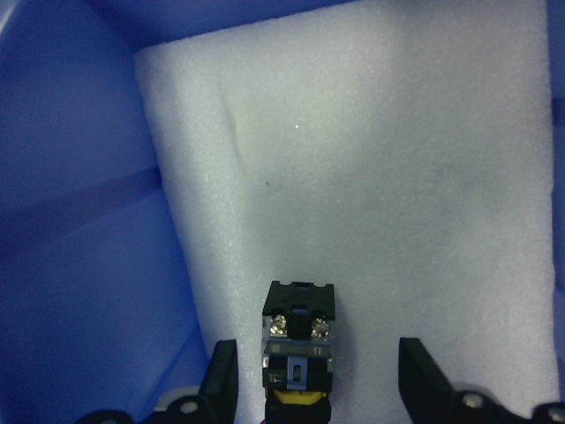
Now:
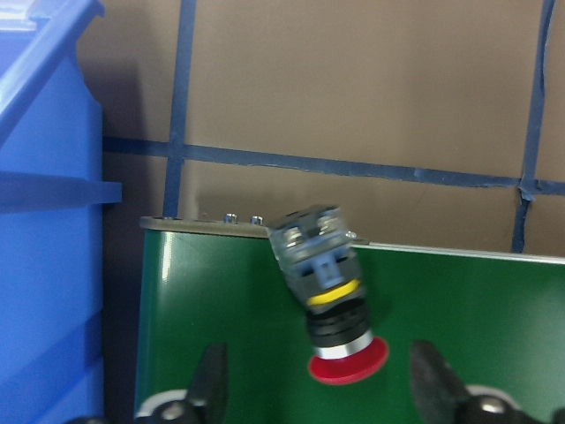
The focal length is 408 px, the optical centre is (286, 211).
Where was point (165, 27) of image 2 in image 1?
out of view
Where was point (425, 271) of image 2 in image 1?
out of view
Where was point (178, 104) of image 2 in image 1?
out of view
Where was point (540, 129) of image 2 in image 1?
out of view
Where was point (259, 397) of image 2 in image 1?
out of view
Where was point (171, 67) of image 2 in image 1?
out of view
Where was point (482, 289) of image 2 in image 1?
out of view
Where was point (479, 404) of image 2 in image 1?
on the gripper
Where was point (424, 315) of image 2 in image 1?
out of view
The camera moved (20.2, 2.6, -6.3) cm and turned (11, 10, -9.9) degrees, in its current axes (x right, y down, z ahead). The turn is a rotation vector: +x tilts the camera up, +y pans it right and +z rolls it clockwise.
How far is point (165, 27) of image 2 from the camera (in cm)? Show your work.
In image 1: out of view, so can't triangulate
Estimated depth ≈ 26.7 cm
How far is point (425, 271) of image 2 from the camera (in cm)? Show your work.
In image 1: out of view, so can't triangulate
Estimated depth ≈ 21.4 cm
